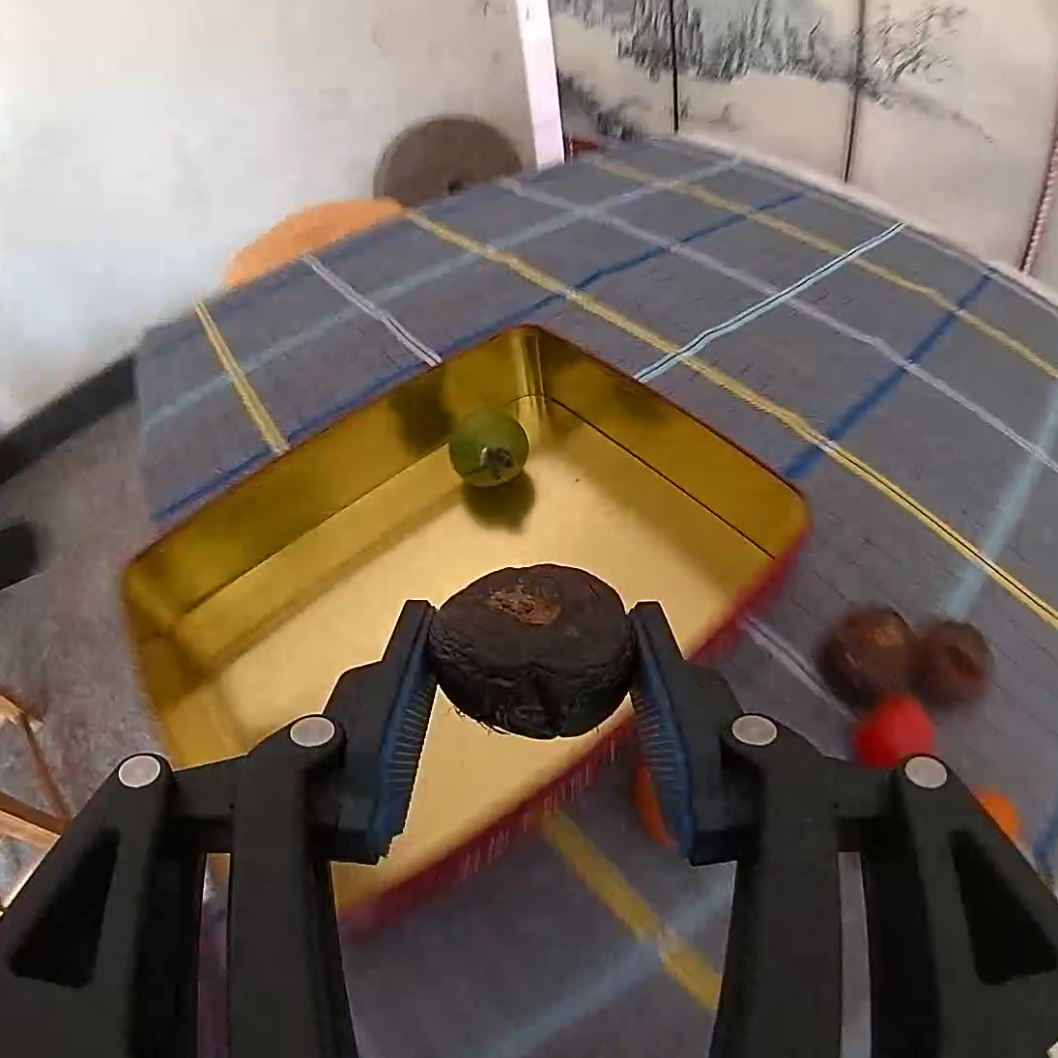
true distance the green fruit at (490,443) to the tin at (304,584) ... 10.8 cm
the green fruit at (490,443) measured width ... 3.6 cm
the tin at (304,584)/the red fruit at (894,729) closer to camera ... the red fruit
sensor-to-green fruit at (490,443) distance ... 26.1 cm
